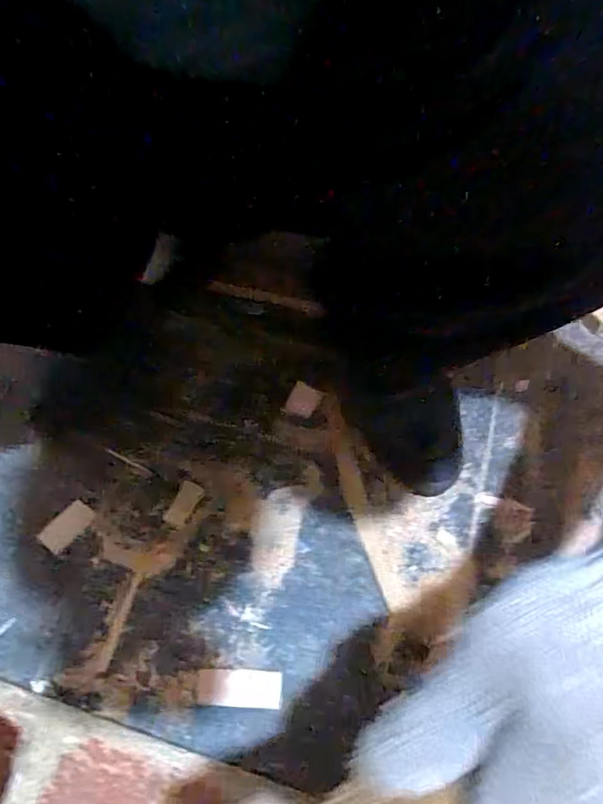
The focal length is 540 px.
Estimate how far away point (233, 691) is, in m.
0.40
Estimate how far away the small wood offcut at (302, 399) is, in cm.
53.0
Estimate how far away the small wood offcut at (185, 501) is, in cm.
48.3
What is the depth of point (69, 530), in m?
0.47
